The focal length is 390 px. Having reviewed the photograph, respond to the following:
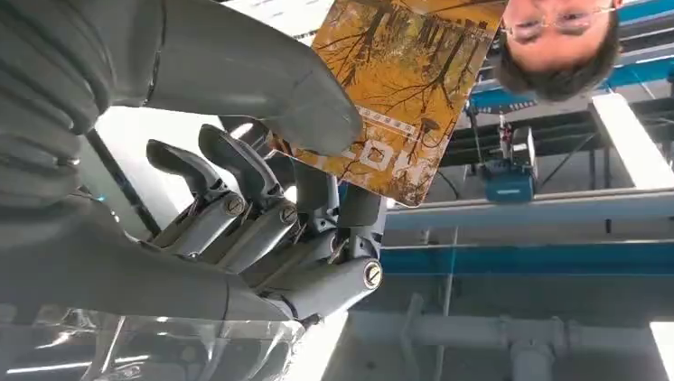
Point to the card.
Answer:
(399, 68)

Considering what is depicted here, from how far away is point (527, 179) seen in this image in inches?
83.34

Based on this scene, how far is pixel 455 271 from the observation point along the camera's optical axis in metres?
2.68

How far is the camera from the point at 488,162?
223.3cm

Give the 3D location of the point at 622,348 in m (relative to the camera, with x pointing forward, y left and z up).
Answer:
(1.824, -1.377, -0.767)

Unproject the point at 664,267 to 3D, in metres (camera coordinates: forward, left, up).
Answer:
(2.192, -1.910, -0.451)

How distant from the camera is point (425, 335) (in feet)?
7.36

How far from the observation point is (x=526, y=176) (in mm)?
2117

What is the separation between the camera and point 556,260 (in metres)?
2.43

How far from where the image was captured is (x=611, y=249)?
2.31 metres

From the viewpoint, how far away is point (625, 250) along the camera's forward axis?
227.8cm
